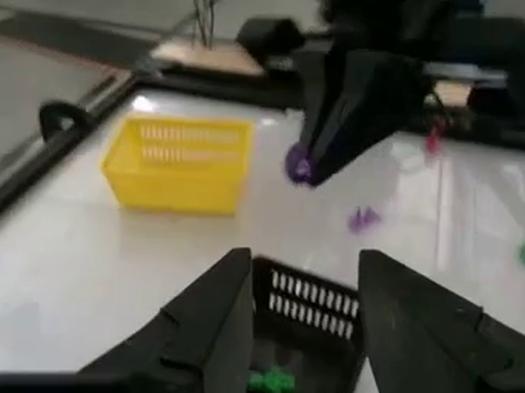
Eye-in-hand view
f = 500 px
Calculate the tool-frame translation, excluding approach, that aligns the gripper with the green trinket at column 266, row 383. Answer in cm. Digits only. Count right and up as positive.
(-0.8, -20.9)
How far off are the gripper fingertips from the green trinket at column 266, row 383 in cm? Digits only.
28.8
